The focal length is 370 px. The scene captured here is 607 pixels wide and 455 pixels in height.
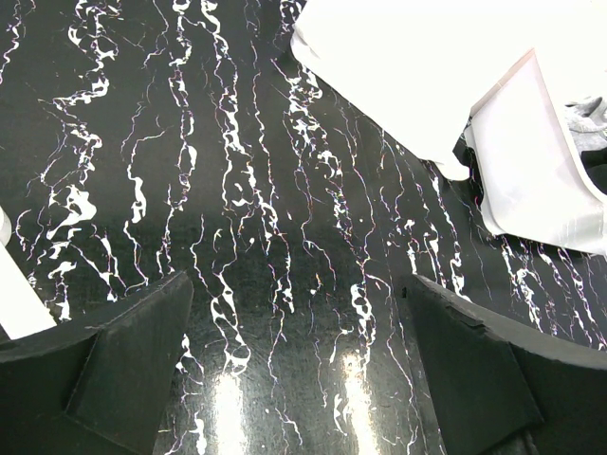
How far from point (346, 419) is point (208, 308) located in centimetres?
18.4

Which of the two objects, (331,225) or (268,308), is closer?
(268,308)

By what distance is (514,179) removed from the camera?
0.54m

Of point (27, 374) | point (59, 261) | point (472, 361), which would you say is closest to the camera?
point (27, 374)

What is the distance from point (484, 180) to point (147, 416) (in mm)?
609

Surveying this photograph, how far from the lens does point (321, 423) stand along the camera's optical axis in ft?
1.22

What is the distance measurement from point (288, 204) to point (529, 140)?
35.5 cm

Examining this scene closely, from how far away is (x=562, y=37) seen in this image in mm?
539

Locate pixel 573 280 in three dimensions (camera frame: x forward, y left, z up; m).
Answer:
(0.629, -0.462, -0.084)

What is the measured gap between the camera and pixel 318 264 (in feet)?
1.44

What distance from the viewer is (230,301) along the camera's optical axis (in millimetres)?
380

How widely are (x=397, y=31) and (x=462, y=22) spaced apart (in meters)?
0.08

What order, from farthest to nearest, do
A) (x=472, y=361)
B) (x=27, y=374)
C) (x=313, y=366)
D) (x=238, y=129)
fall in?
(x=238, y=129)
(x=313, y=366)
(x=472, y=361)
(x=27, y=374)

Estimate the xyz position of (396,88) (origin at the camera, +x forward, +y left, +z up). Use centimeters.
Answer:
(54.7, -13.7, 21.2)

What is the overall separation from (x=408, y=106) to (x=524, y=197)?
21.3 cm

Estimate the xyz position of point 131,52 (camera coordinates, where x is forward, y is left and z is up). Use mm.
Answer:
(447, 212, 218)

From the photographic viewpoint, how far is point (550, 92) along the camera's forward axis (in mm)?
488

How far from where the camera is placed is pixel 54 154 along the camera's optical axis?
36.4cm

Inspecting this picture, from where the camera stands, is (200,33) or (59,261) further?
(200,33)

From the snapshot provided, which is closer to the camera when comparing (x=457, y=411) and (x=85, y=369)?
(x=85, y=369)

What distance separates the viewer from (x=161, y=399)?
0.12 meters

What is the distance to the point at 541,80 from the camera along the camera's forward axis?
0.51 metres

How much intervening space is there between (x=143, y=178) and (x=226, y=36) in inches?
10.30
